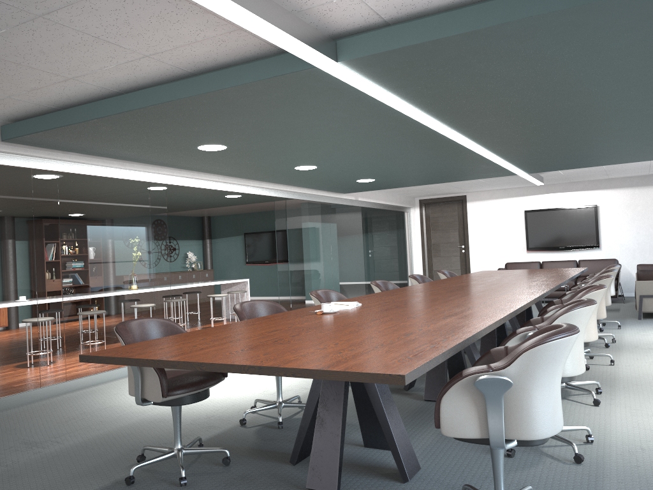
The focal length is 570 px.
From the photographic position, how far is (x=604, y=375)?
4.42m

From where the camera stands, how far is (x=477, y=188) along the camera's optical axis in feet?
36.3

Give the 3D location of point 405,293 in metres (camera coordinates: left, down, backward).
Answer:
(-0.64, 0.39, -4.61)

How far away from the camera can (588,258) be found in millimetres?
10719

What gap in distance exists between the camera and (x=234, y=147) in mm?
4976

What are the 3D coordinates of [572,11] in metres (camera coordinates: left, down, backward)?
(-1.04, -0.99, -2.40)

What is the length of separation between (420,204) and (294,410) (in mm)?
8961

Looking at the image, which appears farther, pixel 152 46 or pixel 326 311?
pixel 326 311

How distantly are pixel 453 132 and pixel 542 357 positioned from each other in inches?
125

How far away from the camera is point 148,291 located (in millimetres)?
5648

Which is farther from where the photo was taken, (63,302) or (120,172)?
(120,172)

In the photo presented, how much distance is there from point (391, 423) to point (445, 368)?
1395 mm

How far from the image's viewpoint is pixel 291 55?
9.94 feet

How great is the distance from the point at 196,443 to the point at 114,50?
223 centimetres

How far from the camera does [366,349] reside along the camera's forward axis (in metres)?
2.03

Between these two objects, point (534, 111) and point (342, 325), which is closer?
point (342, 325)

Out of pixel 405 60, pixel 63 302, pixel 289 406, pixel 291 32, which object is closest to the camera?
pixel 291 32

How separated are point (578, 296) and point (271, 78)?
2353mm

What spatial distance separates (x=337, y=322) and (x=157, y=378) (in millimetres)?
899

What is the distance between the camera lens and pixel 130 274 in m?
5.45

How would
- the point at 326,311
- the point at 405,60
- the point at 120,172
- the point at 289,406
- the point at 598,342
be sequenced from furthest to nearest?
the point at 598,342, the point at 120,172, the point at 289,406, the point at 326,311, the point at 405,60

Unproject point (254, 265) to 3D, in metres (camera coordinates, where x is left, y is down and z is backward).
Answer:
(1.85, 0.53, -14.47)

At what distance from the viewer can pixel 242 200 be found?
944 cm
